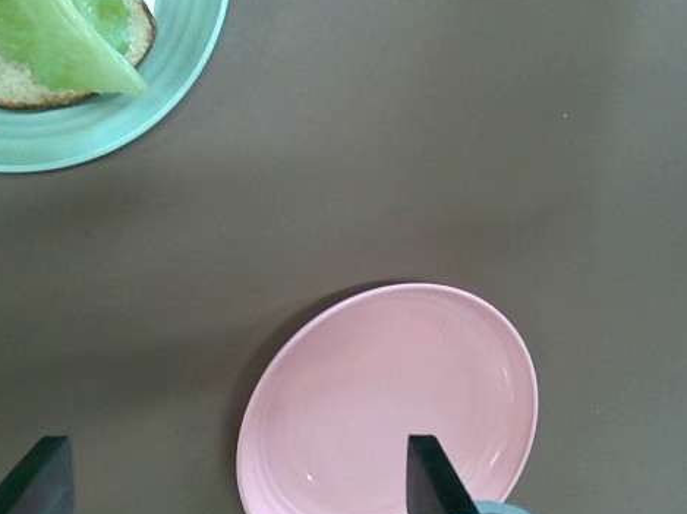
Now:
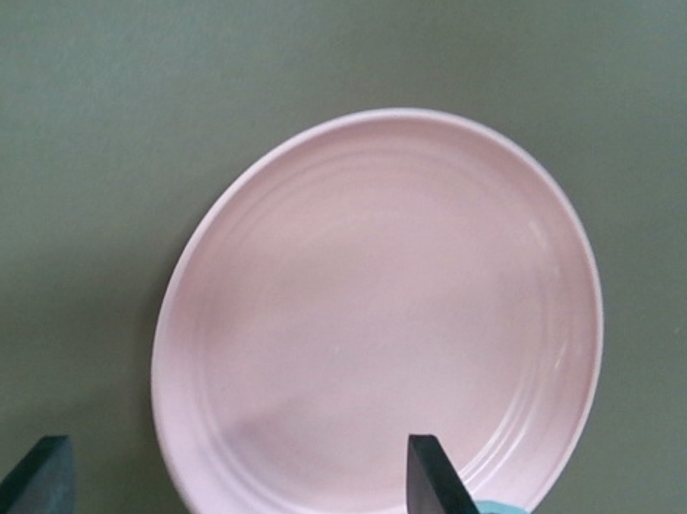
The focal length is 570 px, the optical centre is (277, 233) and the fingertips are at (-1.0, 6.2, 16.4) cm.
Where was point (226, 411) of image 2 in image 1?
[278, 464]
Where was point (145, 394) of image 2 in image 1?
[228, 453]
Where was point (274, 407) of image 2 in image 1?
[309, 461]
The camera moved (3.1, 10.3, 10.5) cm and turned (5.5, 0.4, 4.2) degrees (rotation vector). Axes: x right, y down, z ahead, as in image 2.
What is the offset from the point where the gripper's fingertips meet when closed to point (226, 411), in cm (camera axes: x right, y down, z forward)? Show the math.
In image 1: (278, 464)
Lens distortion: small
Corrected for the turn = (278, 464) rotated by (-5.5, -0.4, -4.2) degrees = (294, 530)
Shift in y = 530 - 411 = 119 px
Pixels from centre = 530 - 233 = 297 px
Depth = (focal length · move down - pixels from centre · move ahead) / shift = (570 · 10.3 - 297 · 10.5) / 119 = (5871 - 3118.5) / 119 = 2752.5 / 119 = 23.1 cm
Right of the camera = (x - centre x) · depth / focal length = (226 - 277) · 23.1 / 570 = -2.1 cm
Down from the camera = (y - centre y) · depth / focal length = (411 - 233) · 23.1 / 570 = 7.2 cm
From the fingertips = (right, down, depth) - fingertips = (-2.1, 7.2, 23.1) - (-1.0, 6.2, 16.4) = (-1.1, 1.0, 6.7) cm
If I closed now, would that point be between the fingertips? no
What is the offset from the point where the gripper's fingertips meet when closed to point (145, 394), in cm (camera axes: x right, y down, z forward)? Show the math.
In image 1: (228, 453)
Lens distortion: small
Corrected for the turn = (228, 453) rotated by (-5.5, -0.4, -4.2) degrees = (241, 522)
Shift in y = 522 - 394 = 128 px
Pixels from centre = 522 - 233 = 289 px
Depth = (focal length · move down - pixels from centre · move ahead) / shift = (570 · 10.3 - 289 · 10.5) / 128 = (5871 - 3034.5) / 128 = 2836.5 / 128 = 22.2 cm
Right of the camera = (x - centre x) · depth / focal length = (145 - 277) · 22.2 / 570 = -5.1 cm
Down from the camera = (y - centre y) · depth / focal length = (394 - 233) · 22.2 / 570 = 6.3 cm
From the fingertips = (right, down, depth) - fingertips = (-5.1, 6.3, 22.2) - (-1.0, 6.2, 16.4) = (-4.1, 0.1, 5.8) cm
If I closed now, would that point be between the fingertips? no
